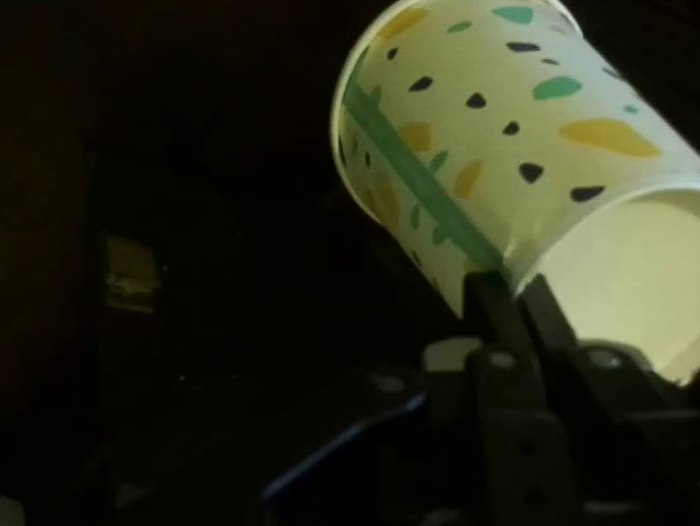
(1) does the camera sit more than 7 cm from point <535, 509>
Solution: Yes
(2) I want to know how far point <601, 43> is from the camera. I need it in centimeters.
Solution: About 39.0 cm
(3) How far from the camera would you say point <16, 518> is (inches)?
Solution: About 19.6 in
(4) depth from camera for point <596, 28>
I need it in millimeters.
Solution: About 397 mm
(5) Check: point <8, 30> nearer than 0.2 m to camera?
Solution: No
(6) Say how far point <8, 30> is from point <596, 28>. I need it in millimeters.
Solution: About 281 mm
